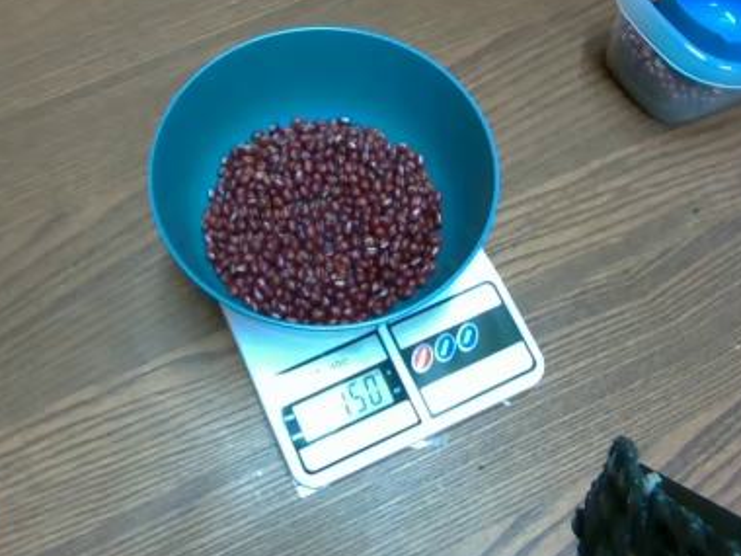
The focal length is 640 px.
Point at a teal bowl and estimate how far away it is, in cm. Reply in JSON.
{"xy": [309, 73], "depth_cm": 35.5}
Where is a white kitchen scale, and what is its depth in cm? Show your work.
Position in the image: (365, 389)
Endpoints: (261, 404), (506, 291)
Size in pixels = sqrt((506 - 261)^2 + (404 - 291)^2) = 270 px
True size ≈ 15.2 cm
Depth = focal length * true size / size in pixels = 640 * 15.2 / 270 = 36.0 cm
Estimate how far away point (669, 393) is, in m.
0.359
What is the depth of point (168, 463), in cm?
34.7
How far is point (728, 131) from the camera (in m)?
0.428
